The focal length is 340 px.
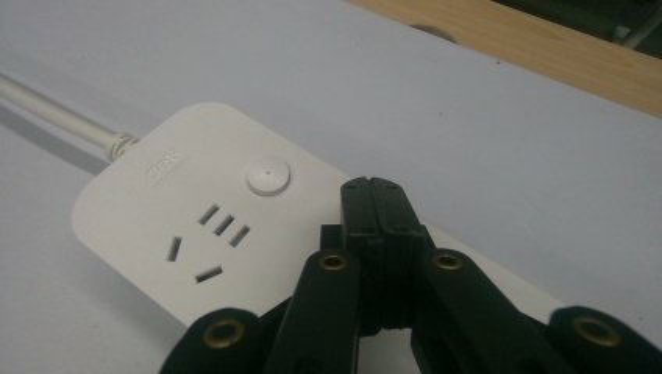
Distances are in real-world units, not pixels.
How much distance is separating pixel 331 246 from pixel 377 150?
92 mm

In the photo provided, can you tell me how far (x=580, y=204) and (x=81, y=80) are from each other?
25.4 centimetres

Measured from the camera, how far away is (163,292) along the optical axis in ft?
0.310

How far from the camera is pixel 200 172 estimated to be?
0.114 meters

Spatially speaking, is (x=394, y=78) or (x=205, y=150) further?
(x=394, y=78)

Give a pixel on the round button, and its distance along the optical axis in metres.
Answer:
(267,176), 0.114 metres

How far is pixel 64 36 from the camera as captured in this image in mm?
185

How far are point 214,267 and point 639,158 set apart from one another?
218 millimetres

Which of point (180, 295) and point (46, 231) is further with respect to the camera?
point (46, 231)

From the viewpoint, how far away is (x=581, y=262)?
0.481 feet

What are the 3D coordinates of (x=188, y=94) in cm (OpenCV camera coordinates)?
(-7.3, -4.7, 17.2)

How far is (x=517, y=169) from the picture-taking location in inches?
6.63

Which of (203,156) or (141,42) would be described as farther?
(141,42)

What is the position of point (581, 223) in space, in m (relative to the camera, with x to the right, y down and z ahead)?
(0.117, 0.017, 0.156)

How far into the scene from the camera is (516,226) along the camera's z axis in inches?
6.01

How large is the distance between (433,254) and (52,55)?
21.5 centimetres

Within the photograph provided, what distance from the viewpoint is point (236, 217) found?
0.108 m

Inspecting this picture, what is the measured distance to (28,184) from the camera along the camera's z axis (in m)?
0.140
